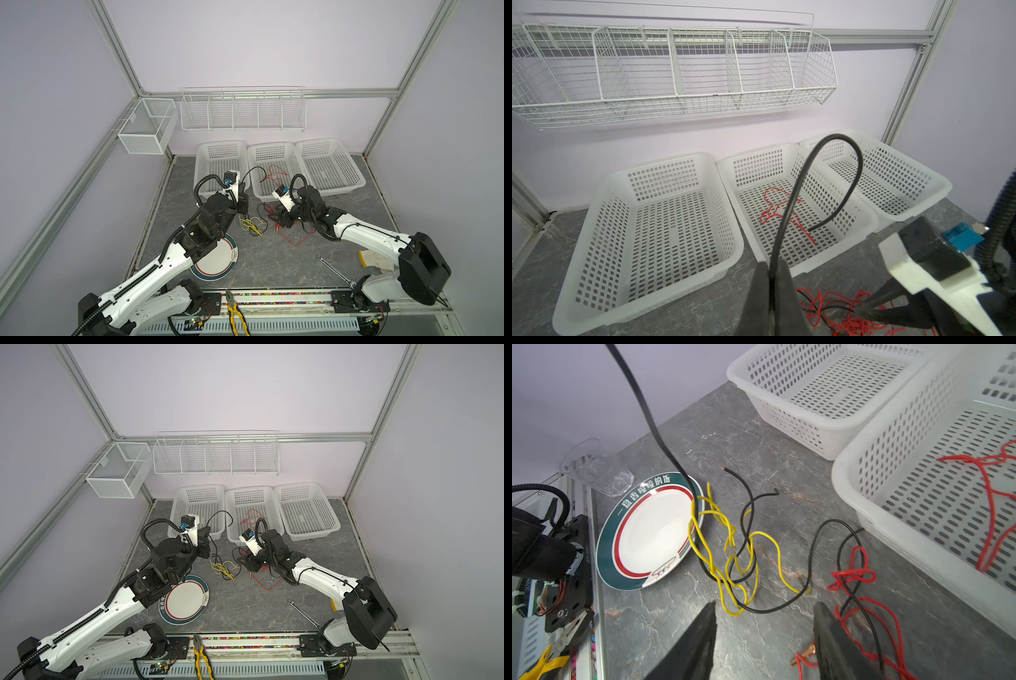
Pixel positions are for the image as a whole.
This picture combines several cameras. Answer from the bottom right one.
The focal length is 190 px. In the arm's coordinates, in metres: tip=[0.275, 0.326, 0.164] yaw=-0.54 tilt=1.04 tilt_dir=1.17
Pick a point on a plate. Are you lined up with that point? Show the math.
Plate: pixel (649, 530)
Going straight down, the gripper lands at: (793, 623)
Gap right in the image ≈ -0.242 m
Gap up in the image ≈ 0.137 m
Image right, in the arm's axes = (cos(yaw), sin(yaw)) = (cos(-0.54), sin(-0.54)) = (0.858, -0.514)
Image up, in the arm's axes = (-sin(yaw), cos(yaw)) = (0.514, 0.858)
Move = gap right × image right + gap up × image up = -0.242 × (0.858, -0.514) + 0.137 × (0.514, 0.858) = (-0.137, 0.242) m
Target = tip + move = (0.275, 0.326) + (-0.137, 0.242) = (0.138, 0.568) m
Length of the move = √((-0.137)² + 0.242²) = 0.278 m
Lined up (within 0.02 m)? 0.278 ≥ 0.02, so no
